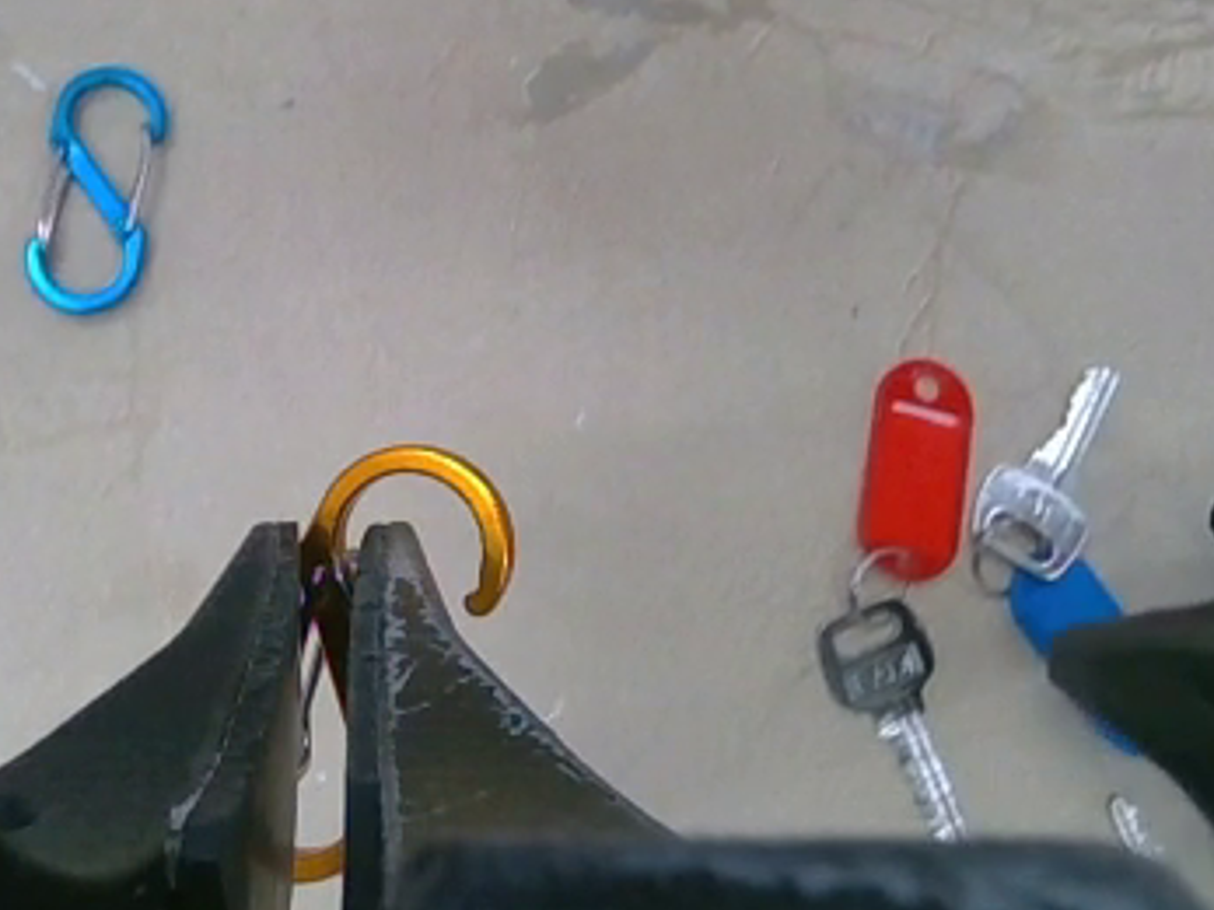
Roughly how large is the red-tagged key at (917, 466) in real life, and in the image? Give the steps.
True size ≈ 4.8 cm
Edge pixels: (905, 579), (929, 360)
Apparent size = √((929 − 905)² + (579 − 360)²) = 220 px
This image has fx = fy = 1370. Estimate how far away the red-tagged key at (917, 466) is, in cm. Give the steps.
Distance = focal length × true size ÷ apparent size = 1370 × 4.8 ÷ 220 = 29.9 cm
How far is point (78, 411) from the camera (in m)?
0.269
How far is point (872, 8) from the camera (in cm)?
31.7
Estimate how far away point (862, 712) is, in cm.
28.3
